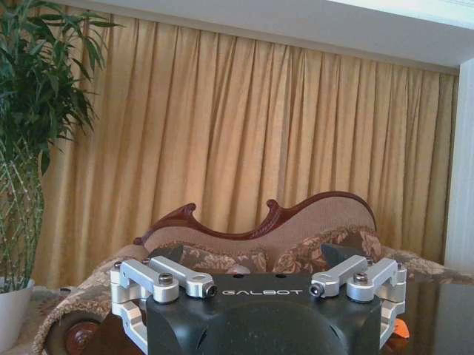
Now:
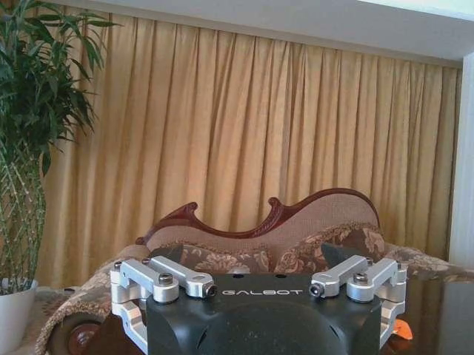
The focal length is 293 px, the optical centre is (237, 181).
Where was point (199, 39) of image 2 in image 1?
[200, 41]
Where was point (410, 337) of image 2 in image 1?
[407, 336]
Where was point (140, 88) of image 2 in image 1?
[140, 89]
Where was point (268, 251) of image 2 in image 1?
[266, 252]
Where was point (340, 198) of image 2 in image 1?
[337, 201]
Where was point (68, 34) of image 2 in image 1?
[70, 34]
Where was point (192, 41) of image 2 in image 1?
[192, 43]
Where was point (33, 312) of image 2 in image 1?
[29, 311]
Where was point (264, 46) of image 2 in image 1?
[264, 50]
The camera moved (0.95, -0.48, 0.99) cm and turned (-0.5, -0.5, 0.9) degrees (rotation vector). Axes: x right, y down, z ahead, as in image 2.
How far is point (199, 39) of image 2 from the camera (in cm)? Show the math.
In image 1: (200, 41)
Lens distortion: small
Corrected for the turn = (200, 41) rotated by (0.5, 0.5, -0.9) degrees = (200, 39)
Shift in x = 200 − 199 = 1 px, too small to triangulate
Depth by eye ≈ 250.3 cm
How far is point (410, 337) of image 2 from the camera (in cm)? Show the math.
In image 1: (407, 336)
Lens distortion: small
Corrected for the turn = (407, 336) rotated by (0.5, 0.5, -0.9) degrees = (412, 331)
Shift in y = 331 − 337 = -6 px, too small to triangulate
Depth by eye ≈ 51.5 cm
